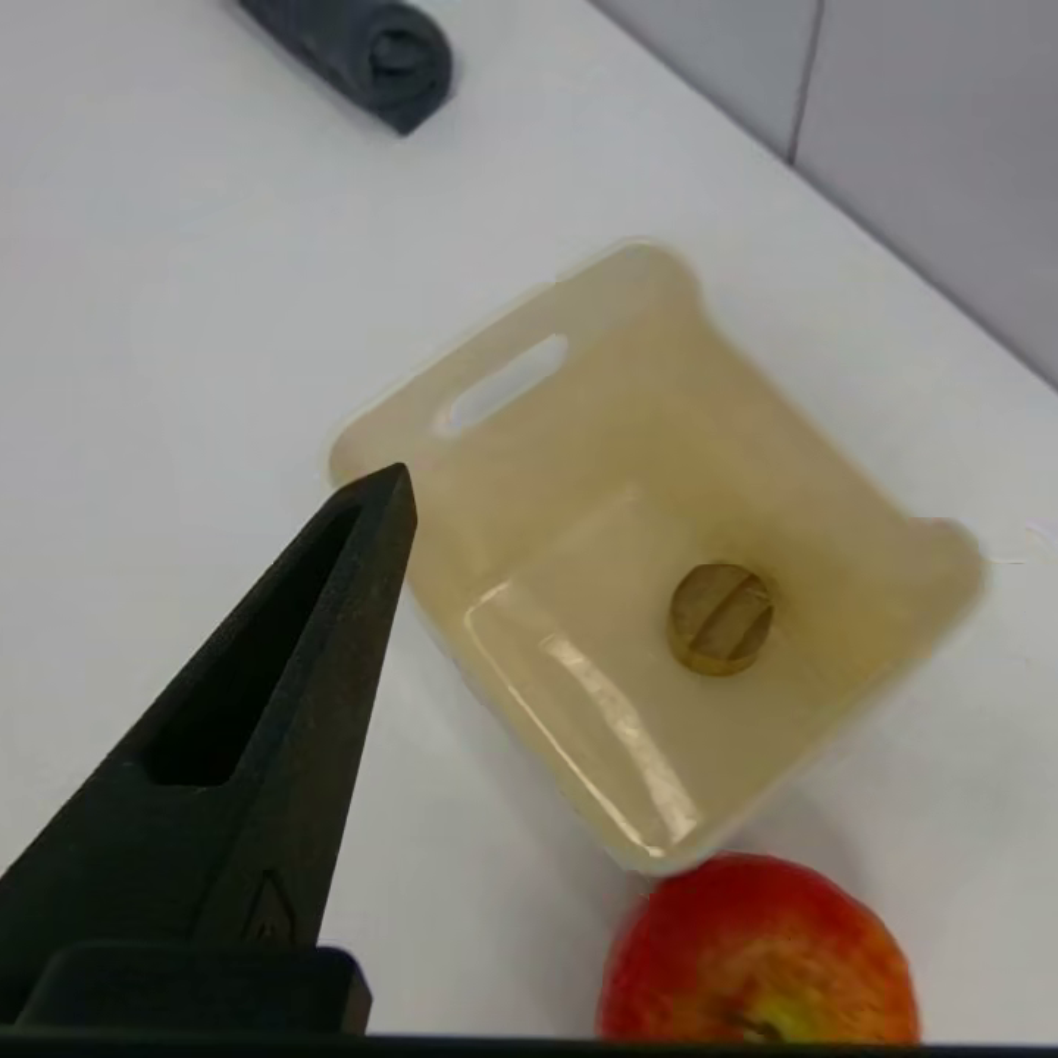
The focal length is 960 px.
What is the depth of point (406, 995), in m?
0.28
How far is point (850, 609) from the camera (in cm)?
32.2
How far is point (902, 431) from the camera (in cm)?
35.1
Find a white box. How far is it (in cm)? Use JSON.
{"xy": [650, 501], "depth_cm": 33.8}
